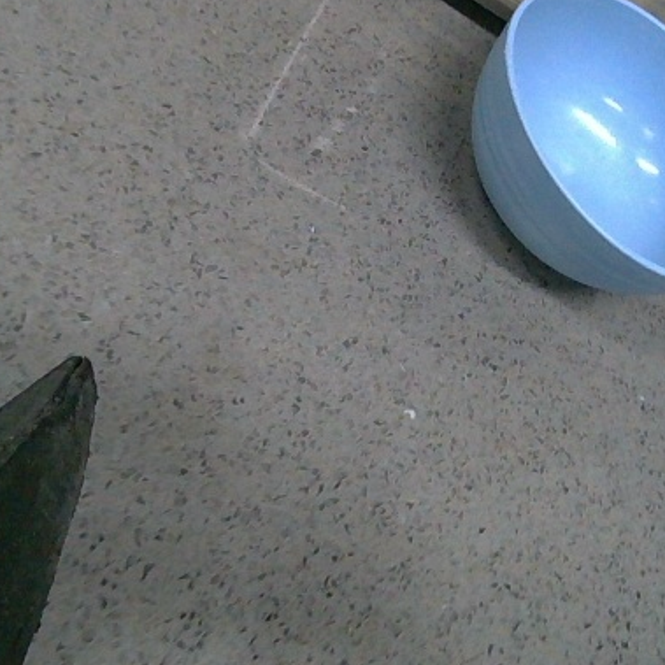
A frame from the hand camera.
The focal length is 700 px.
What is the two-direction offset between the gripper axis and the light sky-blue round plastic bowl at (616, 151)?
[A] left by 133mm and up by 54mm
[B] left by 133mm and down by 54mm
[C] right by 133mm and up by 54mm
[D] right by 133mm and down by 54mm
D
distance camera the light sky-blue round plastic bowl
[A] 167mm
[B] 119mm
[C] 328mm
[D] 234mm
C
